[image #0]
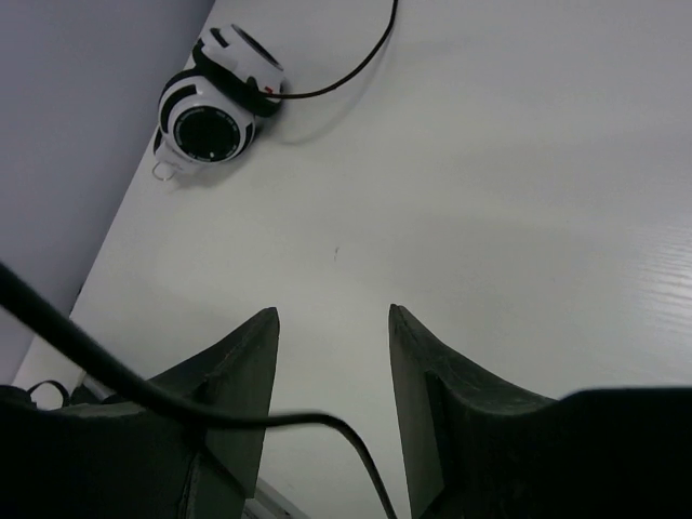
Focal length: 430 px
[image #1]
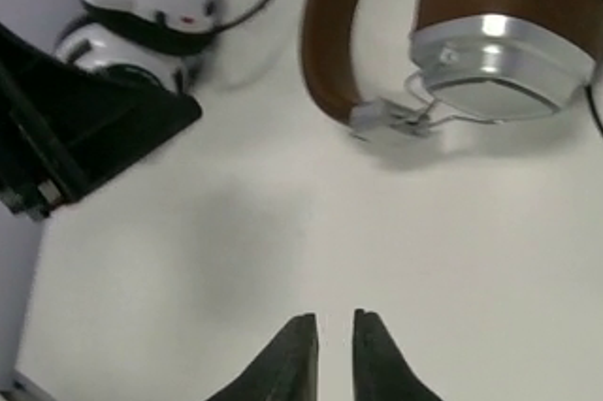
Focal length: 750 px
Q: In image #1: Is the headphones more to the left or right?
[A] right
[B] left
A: A
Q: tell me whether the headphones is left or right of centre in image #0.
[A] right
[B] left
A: B
